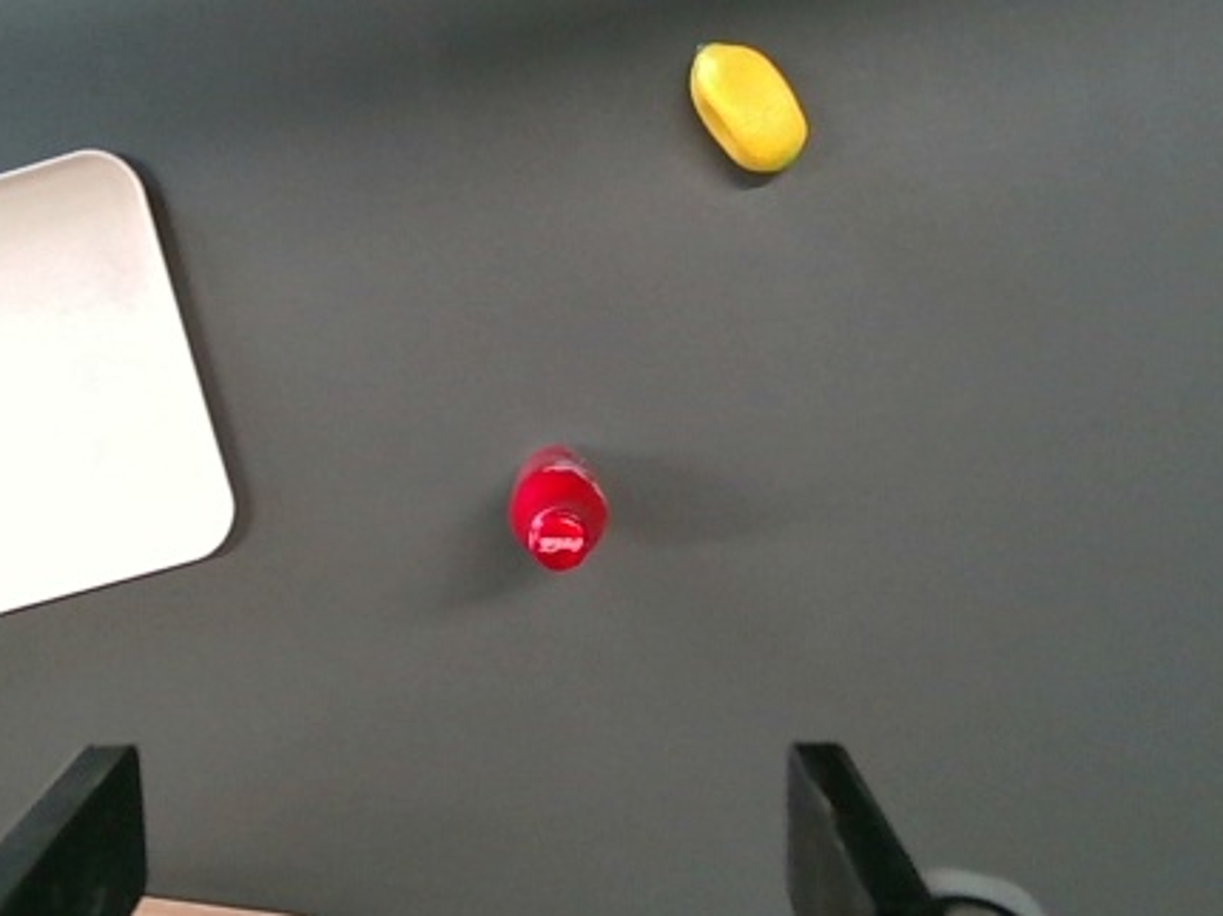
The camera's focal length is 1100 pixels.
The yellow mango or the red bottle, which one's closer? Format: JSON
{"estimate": "red bottle"}
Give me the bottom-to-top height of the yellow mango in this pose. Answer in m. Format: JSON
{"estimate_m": 0.030}
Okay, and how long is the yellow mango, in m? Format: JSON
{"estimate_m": 0.084}
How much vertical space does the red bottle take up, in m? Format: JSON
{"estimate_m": 0.162}
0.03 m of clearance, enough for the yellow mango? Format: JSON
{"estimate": false}
